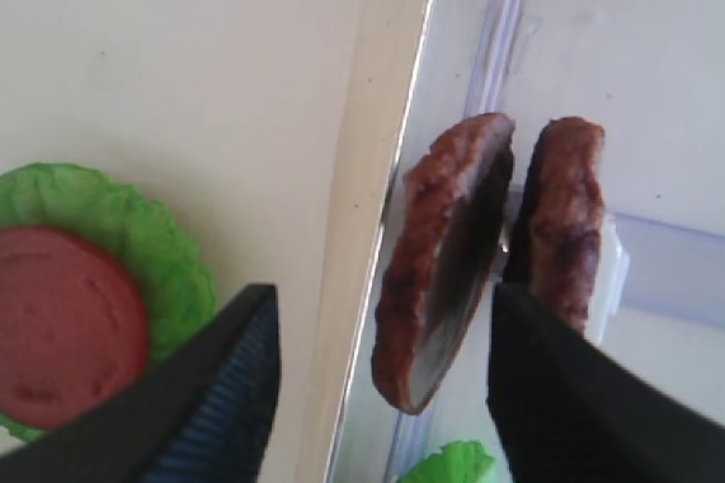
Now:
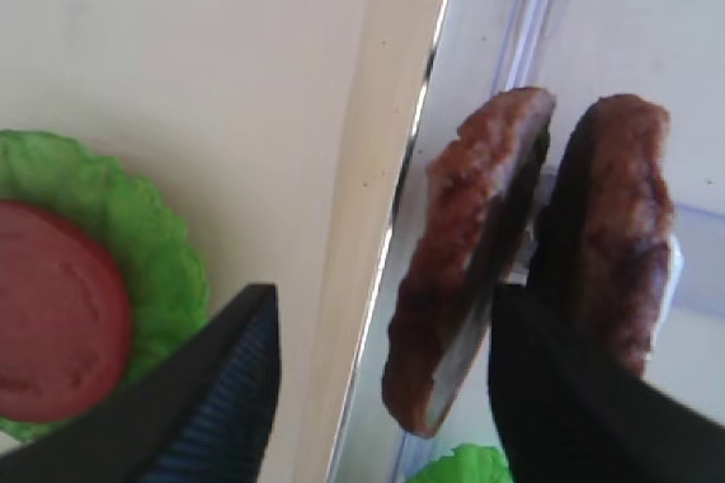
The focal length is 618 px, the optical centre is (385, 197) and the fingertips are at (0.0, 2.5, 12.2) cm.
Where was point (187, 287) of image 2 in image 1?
[198, 301]
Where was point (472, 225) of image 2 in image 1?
[441, 220]
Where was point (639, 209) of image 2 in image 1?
[574, 203]
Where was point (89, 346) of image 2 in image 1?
[109, 356]
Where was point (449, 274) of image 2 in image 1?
[422, 261]
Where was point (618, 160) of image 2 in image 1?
[560, 167]
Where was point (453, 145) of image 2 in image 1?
[425, 158]
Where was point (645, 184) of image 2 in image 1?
[581, 185]
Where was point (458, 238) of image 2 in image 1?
[430, 231]
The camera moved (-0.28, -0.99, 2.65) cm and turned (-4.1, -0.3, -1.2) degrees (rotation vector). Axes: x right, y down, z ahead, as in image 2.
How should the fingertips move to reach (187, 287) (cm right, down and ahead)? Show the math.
In image 1: (198, 301)
Lens distortion: small
Corrected for the turn = (198, 301) rotated by (4.1, 0.3, 1.2) degrees = (202, 252)
Shift in y = 252 − 287 = -35 px
Pixels from centre = 252 − 197 = 55 px
Depth = (focal length × move down − pixels from centre × move ahead) / shift = (618 × (-0.99) − 55 × 2.65) / (-35) = (-611.82 − 145.75) / (-35) = -757.57 / (-35) = 21.6 cm
Right of the camera = (x − centre x) × depth / focal length = (187 − 385) × 21.6 / 618 = -6.9 cm
Down from the camera = (y − centre y) × depth / focal length = (287 − 197) × 21.6 / 618 = 3.1 cm
From the fingertips = (right, down, depth) − fingertips = (-6.9, 3.1, 21.6) − (0.0, 2.5, 12.2) = (-6.9, 0.6, 9.4) cm
If I closed now, would that point be between the fingertips? no
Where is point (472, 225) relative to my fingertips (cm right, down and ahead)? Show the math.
In image 1: (441, 220)
Lens distortion: small
Corrected for the turn = (441, 220) rotated by (4.1, 0.3, 1.2) degrees = (444, 177)
Shift in y = 177 − 225 = -48 px
Pixels from centre = 177 − 197 = -20 px
Depth = (focal length × move down − pixels from centre × move ahead) / shift = (618 × (-0.99) − (-20) × 2.65) / (-48) = (-611.82 − (-53)) / (-48) = -558.82 / (-48) = 11.6 cm
Right of the camera = (x − centre x) × depth / focal length = (472 − 385) × 11.6 / 618 = 1.6 cm
Down from the camera = (y − centre y) × depth / focal length = (225 − 197) × 11.6 / 618 = 0.5 cm
From the fingertips = (right, down, depth) − fingertips = (1.6, 0.5, 11.6) − (0.0, 2.5, 12.2) = (1.6, -2.0, -0.6) cm
If I closed now, would that point be between the fingertips? no
